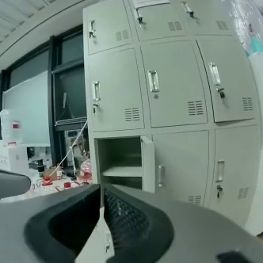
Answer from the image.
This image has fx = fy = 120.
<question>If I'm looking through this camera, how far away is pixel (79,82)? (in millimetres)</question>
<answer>1452 millimetres from the camera.</answer>
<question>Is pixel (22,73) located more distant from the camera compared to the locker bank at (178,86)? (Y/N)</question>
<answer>Y.</answer>
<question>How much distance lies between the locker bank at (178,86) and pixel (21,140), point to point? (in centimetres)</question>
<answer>179.0 centimetres or so.</answer>
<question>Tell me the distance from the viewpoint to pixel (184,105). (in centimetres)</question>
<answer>About 53.4 centimetres from the camera.</answer>
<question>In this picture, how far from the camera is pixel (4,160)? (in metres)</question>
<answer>About 0.911 metres from the camera.</answer>
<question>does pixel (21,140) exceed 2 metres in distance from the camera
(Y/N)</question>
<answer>N.</answer>
